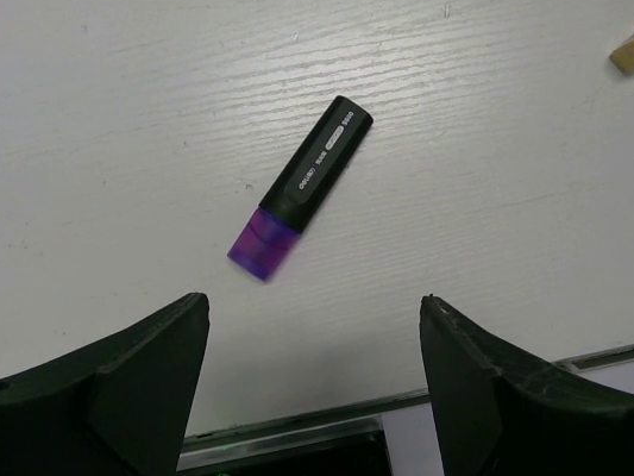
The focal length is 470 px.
### depth of the point at (479, 58)
Answer in mm. Say it as you would aloud.
Two hundred fifty-two millimetres.

### depth of the point at (283, 13)
Answer in mm. Say it as you would aloud.
Two hundred fifty-five millimetres.

### depth of the purple-capped black marker seen at (302, 190)
Answer in mm. Say it as you would aloud.
Two hundred forty-five millimetres.

### depth of the point at (558, 306)
Answer in mm. Say it as you would aloud.
Two hundred fifty-seven millimetres.

### depth of the point at (493, 293)
Answer in mm. Say it as you would aloud.
Two hundred fifty-eight millimetres.

### depth of the point at (588, 354)
Answer in mm. Say it as you would aloud.
Two hundred fifty-eight millimetres.

